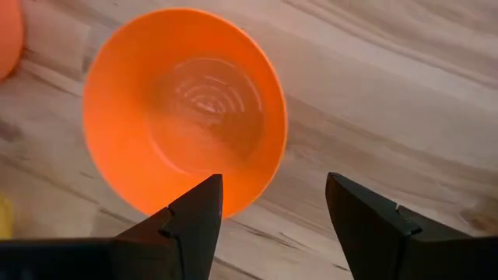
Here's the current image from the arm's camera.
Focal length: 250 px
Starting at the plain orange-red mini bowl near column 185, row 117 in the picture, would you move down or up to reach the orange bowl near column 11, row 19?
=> up
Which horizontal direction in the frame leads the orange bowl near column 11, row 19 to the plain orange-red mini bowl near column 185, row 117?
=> right
